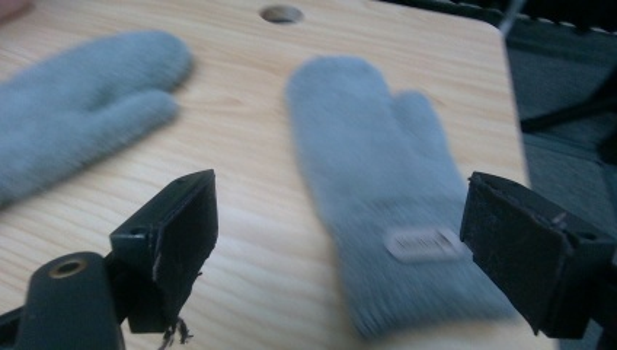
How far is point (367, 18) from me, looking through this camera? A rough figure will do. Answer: I'd estimate 37 centimetres.
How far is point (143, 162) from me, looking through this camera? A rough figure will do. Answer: I'd estimate 22 centimetres.
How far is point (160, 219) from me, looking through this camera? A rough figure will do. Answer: I'd estimate 7 centimetres.
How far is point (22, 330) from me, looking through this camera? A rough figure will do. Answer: I'd estimate 4 centimetres.
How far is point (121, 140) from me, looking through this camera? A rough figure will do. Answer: I'd estimate 21 centimetres.
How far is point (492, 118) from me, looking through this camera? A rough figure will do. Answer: I'd estimate 27 centimetres.
